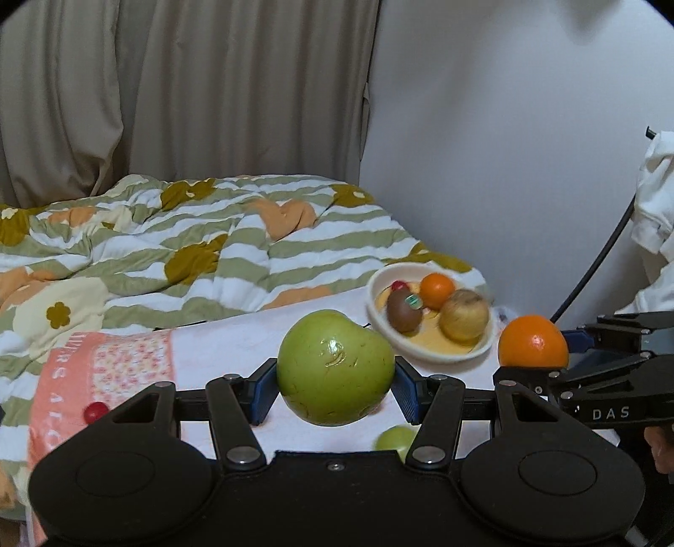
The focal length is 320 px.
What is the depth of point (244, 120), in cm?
118.9
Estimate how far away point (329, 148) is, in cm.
148.0
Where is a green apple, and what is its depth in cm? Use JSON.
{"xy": [335, 368], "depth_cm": 12.1}
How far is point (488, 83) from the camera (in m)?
0.746
